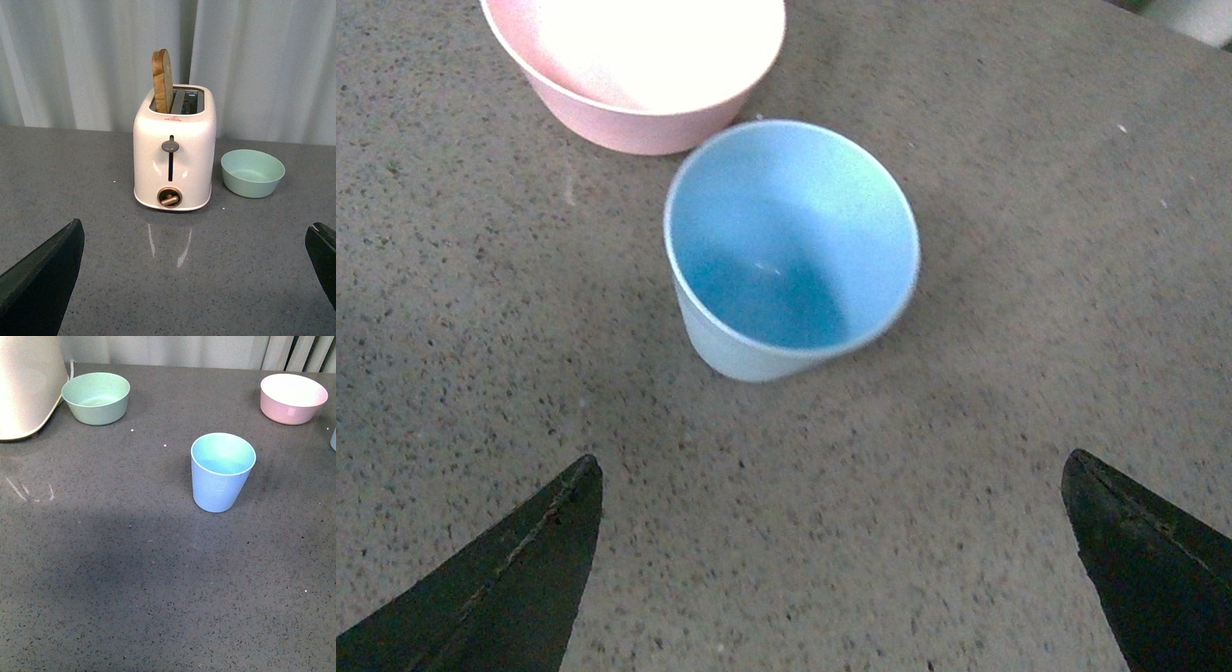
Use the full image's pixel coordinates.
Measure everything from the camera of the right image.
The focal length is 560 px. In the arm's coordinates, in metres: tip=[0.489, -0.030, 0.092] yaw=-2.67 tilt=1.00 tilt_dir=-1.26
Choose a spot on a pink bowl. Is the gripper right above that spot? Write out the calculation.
Pink bowl: at (633, 63)
Spot straight below the gripper: (720, 543)
Gap right in the picture ≈ -0.060 m
Gap up in the picture ≈ 0.209 m
Picture right, in the arm's axes = (cos(yaw), sin(yaw)) = (cos(-2.67), sin(-2.67)) = (-0.891, -0.454)
Picture up, in the arm's axes = (-sin(yaw), cos(yaw)) = (0.454, -0.891)
Move = gap right × picture right + gap up × picture up = -0.060 × (-0.891, -0.454) + 0.209 × (0.454, -0.891) = (0.148, -0.159) m
New position = tip + move = (0.489, -0.030) + (0.148, -0.159) = (0.637, -0.189) m
Distance to move = √(0.148² + (-0.159)²) = 0.217 m
Lined up (within 0.02 m)? 0.217 ≥ 0.02, so no
